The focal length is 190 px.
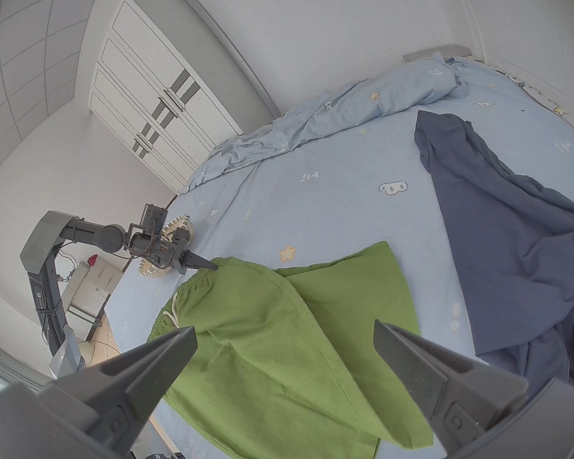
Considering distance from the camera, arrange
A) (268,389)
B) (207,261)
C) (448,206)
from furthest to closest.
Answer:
1. (207,261)
2. (448,206)
3. (268,389)

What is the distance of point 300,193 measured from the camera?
0.48 metres

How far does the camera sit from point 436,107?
0.41 m

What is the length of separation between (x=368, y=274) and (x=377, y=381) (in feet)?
0.44

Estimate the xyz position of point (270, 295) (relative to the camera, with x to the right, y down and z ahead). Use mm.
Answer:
(-24, 98, 278)

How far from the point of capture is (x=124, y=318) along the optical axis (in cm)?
59.7

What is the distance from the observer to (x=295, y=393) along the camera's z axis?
7.77 inches

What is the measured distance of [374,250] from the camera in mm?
271

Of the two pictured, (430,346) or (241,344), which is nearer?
(430,346)

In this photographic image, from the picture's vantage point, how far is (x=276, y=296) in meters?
0.28

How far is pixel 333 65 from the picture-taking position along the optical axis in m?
1.18

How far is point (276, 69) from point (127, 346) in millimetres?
1965

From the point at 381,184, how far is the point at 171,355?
40.1 centimetres

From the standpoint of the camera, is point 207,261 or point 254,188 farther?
point 254,188

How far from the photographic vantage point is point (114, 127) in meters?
1.59

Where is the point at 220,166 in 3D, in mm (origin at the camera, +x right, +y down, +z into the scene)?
(-359, -338, 984)

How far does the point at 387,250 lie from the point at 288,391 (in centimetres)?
23.4

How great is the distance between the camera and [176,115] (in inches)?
52.92

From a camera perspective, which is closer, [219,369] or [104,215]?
[219,369]

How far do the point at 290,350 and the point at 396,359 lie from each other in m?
0.18

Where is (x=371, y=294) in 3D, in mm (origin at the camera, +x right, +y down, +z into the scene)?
(111, 84, 234)

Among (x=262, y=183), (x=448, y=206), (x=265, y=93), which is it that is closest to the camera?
(x=448, y=206)

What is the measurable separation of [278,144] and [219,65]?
3.731 ft
